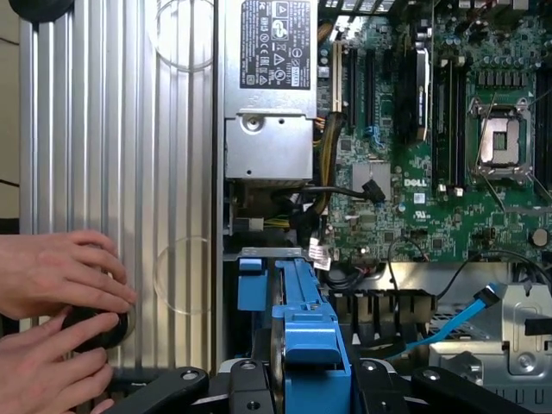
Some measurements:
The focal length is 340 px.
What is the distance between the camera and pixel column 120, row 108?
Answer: About 0.407 metres
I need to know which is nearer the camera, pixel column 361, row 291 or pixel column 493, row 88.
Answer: Pixel column 361, row 291
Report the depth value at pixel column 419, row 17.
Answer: About 0.337 metres
